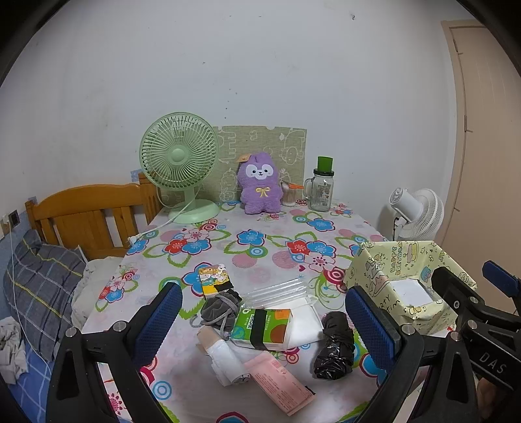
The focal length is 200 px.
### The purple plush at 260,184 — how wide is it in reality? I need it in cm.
13.4 cm wide.

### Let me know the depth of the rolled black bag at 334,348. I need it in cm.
That's 20.4 cm.

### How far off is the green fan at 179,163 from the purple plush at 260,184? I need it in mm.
It comes to 271 mm.

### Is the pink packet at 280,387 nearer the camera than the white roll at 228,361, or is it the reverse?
The pink packet, I think.

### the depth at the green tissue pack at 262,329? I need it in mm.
It's about 234 mm away.

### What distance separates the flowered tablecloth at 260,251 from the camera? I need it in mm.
I'd estimate 464 mm.

